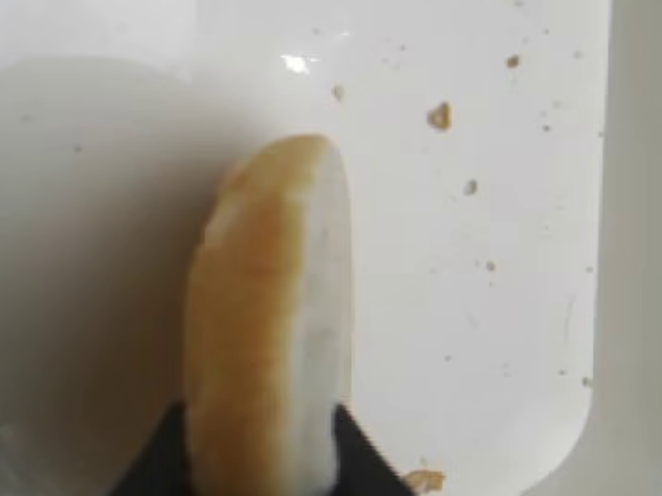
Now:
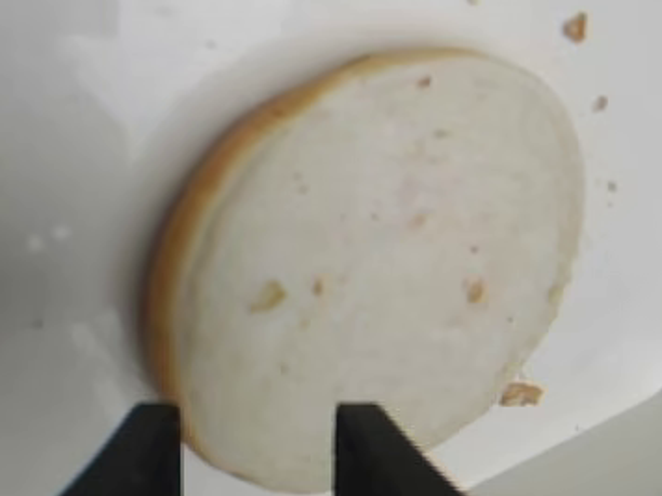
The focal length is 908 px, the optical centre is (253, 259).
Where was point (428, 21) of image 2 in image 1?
[297, 116]
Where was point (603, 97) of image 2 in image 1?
[473, 181]
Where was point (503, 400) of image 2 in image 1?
hidden
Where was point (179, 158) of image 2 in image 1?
[52, 264]
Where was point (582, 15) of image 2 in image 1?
[446, 105]
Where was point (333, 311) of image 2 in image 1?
hidden
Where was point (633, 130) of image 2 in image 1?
[504, 211]
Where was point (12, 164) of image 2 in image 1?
out of view
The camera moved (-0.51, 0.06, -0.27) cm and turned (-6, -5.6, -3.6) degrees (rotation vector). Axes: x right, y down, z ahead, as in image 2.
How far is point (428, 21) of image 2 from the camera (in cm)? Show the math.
Match in image 1: (297, 116)
Lens distortion: small
With the camera's turn undone = (297, 116) rotated by (6, 5.6, 3.6) degrees = (401, 21)
Shift in x = 401 - 428 = -27 px
Pixels from centre = 401 - 253 = 148 px
Depth = (focal length × move right - pixels from centre × move ahead) / shift = (908 × (-0.51) - 148 × (-0.27)) / (-27) = (-463.08 - (-39.96)) / (-27) = -423.12 / (-27) = 15.7 cm
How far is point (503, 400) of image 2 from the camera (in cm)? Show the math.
Match in image 1: hidden, so can't triangulate
Depth ≈ 22.2 cm
